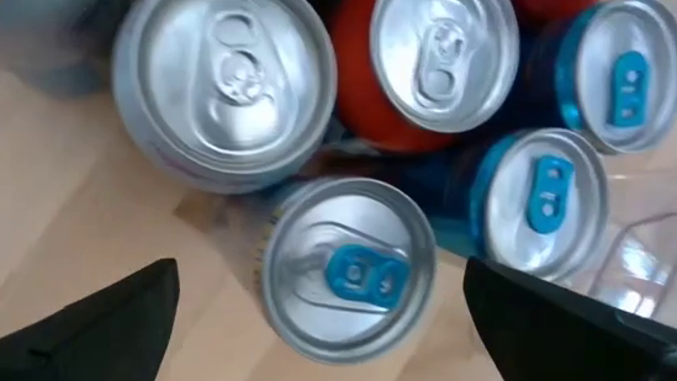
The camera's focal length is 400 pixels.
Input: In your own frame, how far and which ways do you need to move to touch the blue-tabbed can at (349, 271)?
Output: 8 mm to the right, 2 mm up, 4 mm forward.
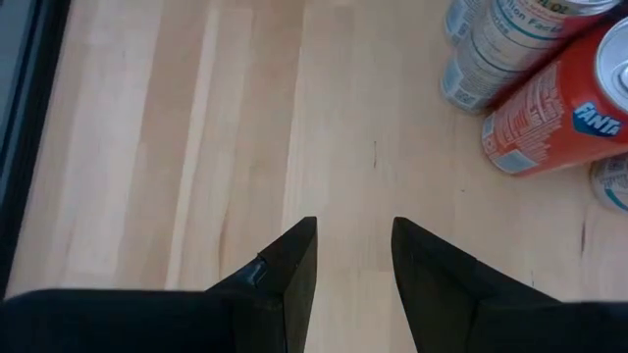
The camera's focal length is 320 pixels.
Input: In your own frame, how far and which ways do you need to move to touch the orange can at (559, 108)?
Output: 120 mm to the right, 34 mm up, 76 mm forward.
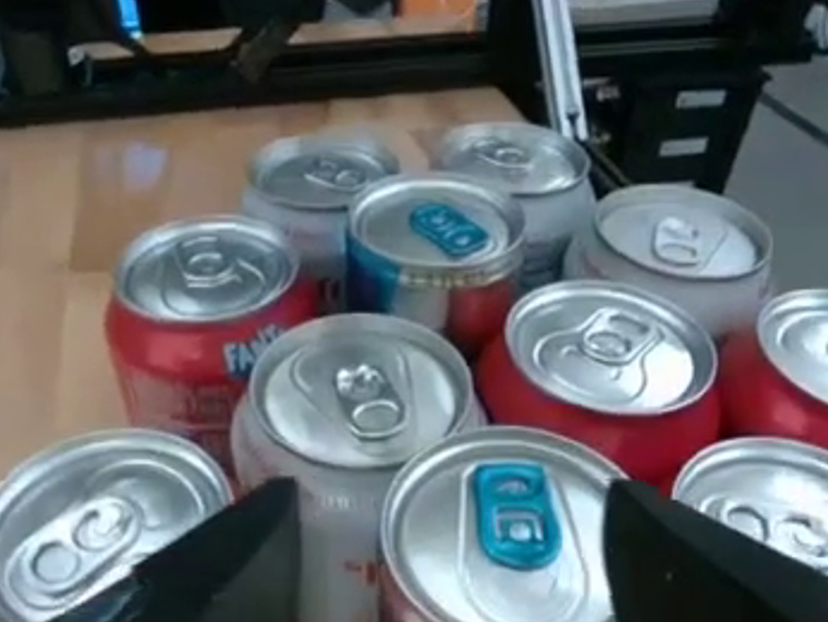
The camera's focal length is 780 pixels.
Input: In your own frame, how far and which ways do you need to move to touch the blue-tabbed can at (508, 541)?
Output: 17 mm to the right, 21 mm down, 28 mm forward.
